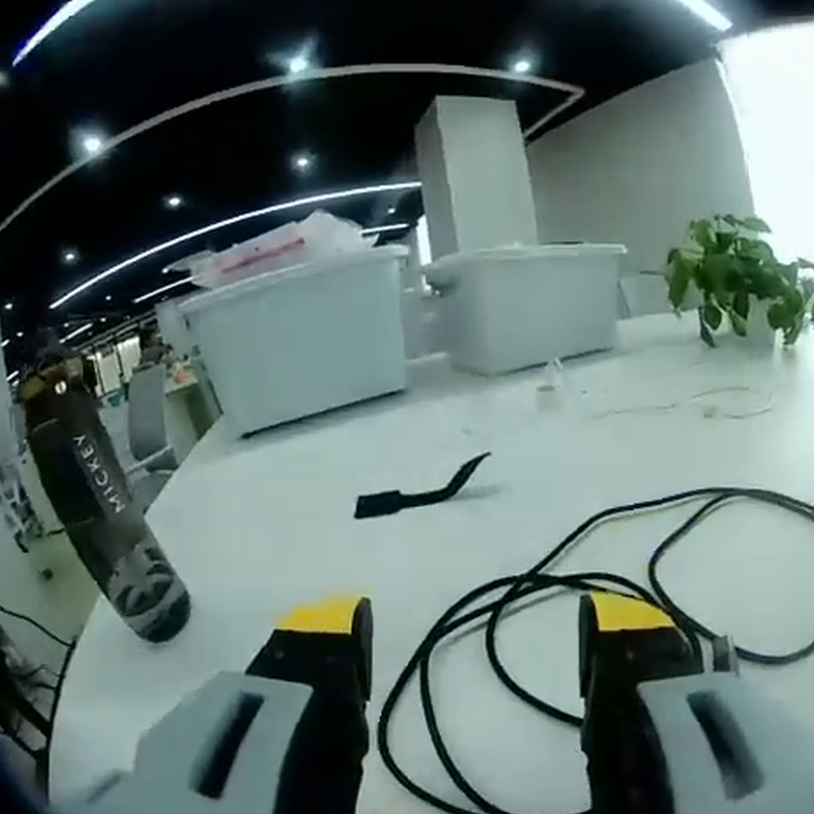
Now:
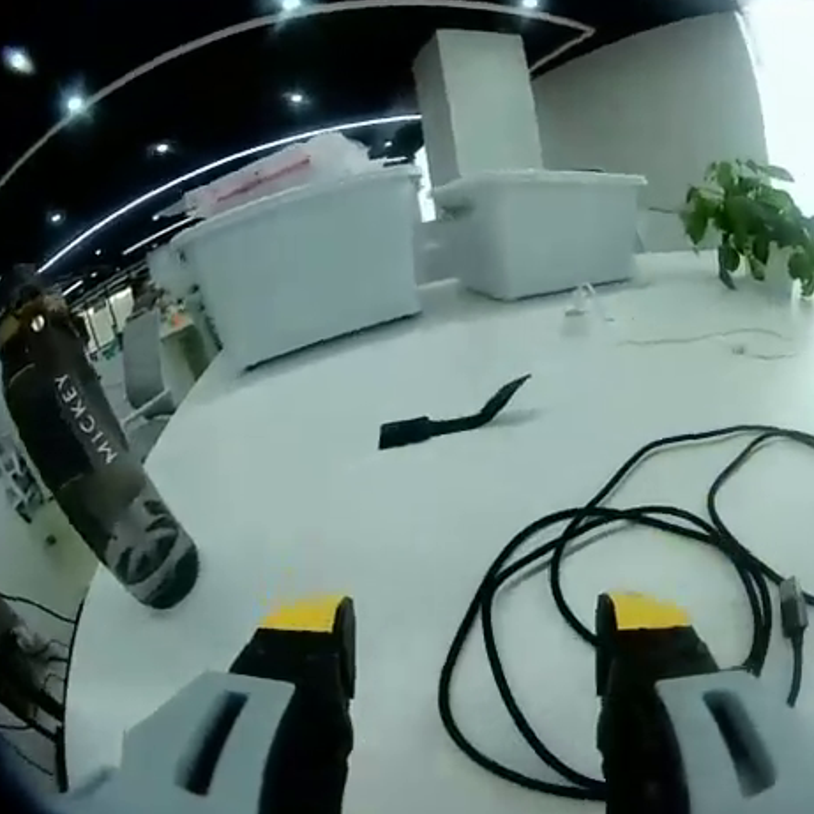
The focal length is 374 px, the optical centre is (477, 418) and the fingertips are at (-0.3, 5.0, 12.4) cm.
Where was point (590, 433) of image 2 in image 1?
[545, 505]
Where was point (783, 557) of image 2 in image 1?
[720, 614]
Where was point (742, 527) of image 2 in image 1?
[679, 590]
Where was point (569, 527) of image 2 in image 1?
[509, 591]
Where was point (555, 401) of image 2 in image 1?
[518, 476]
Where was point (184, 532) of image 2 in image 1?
[178, 579]
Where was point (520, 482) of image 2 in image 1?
[472, 552]
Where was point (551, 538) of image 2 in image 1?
[490, 601]
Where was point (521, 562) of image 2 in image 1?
[459, 622]
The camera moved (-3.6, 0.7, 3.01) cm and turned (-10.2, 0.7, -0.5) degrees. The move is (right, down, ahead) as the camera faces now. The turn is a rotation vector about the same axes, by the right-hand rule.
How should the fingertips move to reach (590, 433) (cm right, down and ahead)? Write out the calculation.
Same point in image 1: (545, 505)
Lens distortion: small
Corrected for the turn = (545, 505) rotated by (10.2, -0.7, 0.5) degrees = (538, 437)
Parallax in x = 538 - 590 = -52 px
Pixels from centre = 538 - 477 = 61 px
Depth = (focal length · move right - pixels from centre · move ahead) / parallax = (374 · (-3.6) - 61 · 3.01) / (-52) = (-1346.4 - 183.61) / (-52) = -1530.01 / (-52) = 29.4 cm
Right of the camera ≈ 9.2 cm
Down from the camera ≈ 1.2 cm
Offset = (right, down, depth) - fingertips = (9.2, 1.2, 29.4) - (-0.3, 5.0, 12.4) = (9.5, -3.8, 17.0) cm
Between the fingers? no
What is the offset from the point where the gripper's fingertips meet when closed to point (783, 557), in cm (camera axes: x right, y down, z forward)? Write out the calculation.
Same point in image 1: (720, 614)
Lens distortion: too large to triangulate
Depth by eye ≈ 15.4 cm
Right of the camera ≈ 18.2 cm
Down from the camera ≈ 8.2 cm
Offset = (right, down, depth) - fingertips = (18.2, 8.2, 15.4) - (-0.3, 5.0, 12.4) = (18.5, 3.2, 3.0) cm
Between the fingers? no
